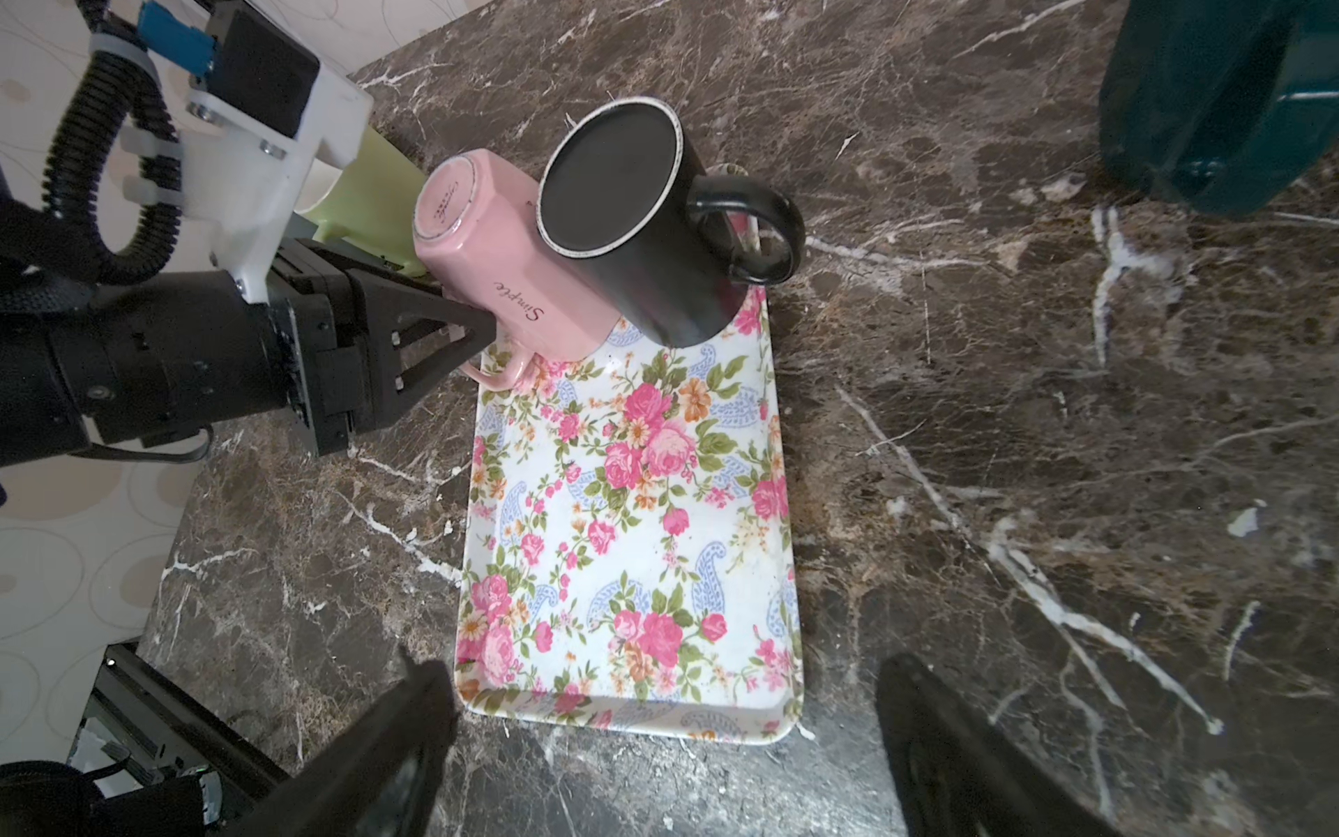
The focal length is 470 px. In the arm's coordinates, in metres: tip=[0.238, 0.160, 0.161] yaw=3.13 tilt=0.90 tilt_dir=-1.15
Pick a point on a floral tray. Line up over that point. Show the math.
Floral tray: pixel (630, 620)
Going straight down, the gripper lands at: (803, 626)
Offset right in the image ≈ -0.097 m
Offset up in the image ≈ -0.001 m
Image right, in the arm's axes = (cos(yaw), sin(yaw)) = (cos(3.13), sin(3.13)) = (-1.000, 0.012)
Image up, in the arm's axes = (-sin(yaw), cos(yaw)) = (-0.012, -1.000)
Move = offset right × image right + offset up × image up = -0.097 × (-1.000, 0.012) + (-0.001) × (-0.012, -1.000) = (0.097, 0.000) m
New position = tip + move = (0.238, 0.160) + (0.097, 0.000) = (0.335, 0.160) m
Length of the move = √(0.097² + 0.000²) = 0.097 m
Already lined up (within 0.02 m)? 0.097 ≥ 0.02, so no
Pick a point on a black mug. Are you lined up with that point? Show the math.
Black mug: pixel (634, 207)
Going straight down, the gripper lands at: (803, 626)
Offset right in the image ≈ -0.040 m
Offset up in the image ≈ 0.162 m
Image right, in the arm's axes = (cos(yaw), sin(yaw)) = (cos(3.13), sin(3.13)) = (-1.000, 0.012)
Image up, in the arm's axes = (-sin(yaw), cos(yaw)) = (-0.012, -1.000)
Move = offset right × image right + offset up × image up = -0.040 × (-1.000, 0.012) + 0.162 × (-0.012, -1.000) = (0.038, -0.162) m
New position = tip + move = (0.238, 0.160) + (0.038, -0.162) = (0.276, -0.002) m
Length of the move = √(0.038² + (-0.162)²) = 0.166 m
Lined up (within 0.02 m)? 0.166 ≥ 0.02, so no
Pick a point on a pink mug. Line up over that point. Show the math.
Pink mug: pixel (490, 259)
Going straight down, the gripper lands at: (803, 626)
Offset right in the image ≈ -0.125 m
Offset up in the image ≈ 0.164 m
Image right, in the arm's axes = (cos(yaw), sin(yaw)) = (cos(3.13), sin(3.13)) = (-1.000, 0.012)
Image up, in the arm's axes = (-sin(yaw), cos(yaw)) = (-0.012, -1.000)
Move = offset right × image right + offset up × image up = -0.125 × (-1.000, 0.012) + 0.164 × (-0.012, -1.000) = (0.123, -0.166) m
New position = tip + move = (0.238, 0.160) + (0.123, -0.166) = (0.361, -0.006) m
Length of the move = √(0.123² + (-0.166)²) = 0.207 m
Already lined up (within 0.02 m)? 0.207 ≥ 0.02, so no
